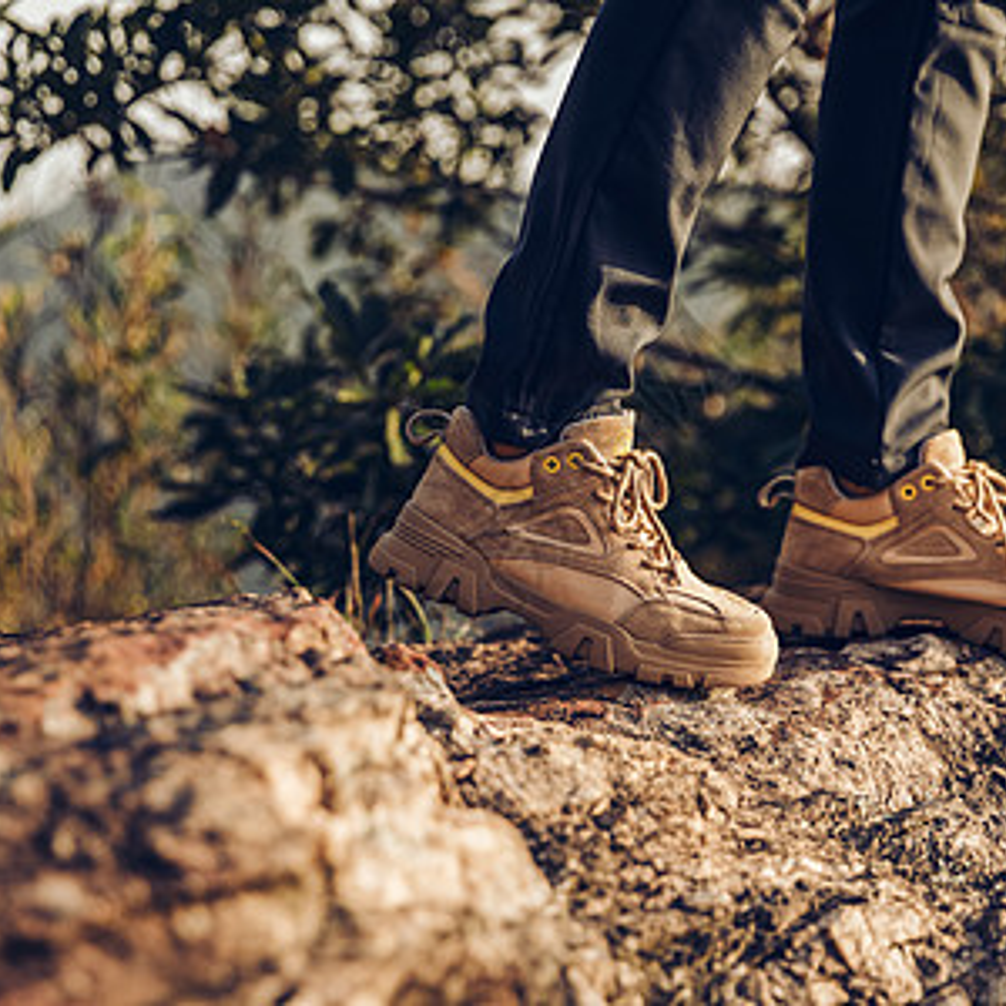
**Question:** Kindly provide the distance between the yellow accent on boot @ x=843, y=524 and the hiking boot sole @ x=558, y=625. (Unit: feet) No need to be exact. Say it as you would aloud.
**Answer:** One foot

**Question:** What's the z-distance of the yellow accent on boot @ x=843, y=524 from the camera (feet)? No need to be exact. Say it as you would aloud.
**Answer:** Five feet

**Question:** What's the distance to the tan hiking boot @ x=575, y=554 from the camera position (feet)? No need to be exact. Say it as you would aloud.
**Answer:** Four feet

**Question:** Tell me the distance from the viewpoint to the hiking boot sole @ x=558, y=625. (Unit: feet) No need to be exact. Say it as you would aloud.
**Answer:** Four feet

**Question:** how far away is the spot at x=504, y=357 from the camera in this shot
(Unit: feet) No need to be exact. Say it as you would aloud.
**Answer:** Four feet

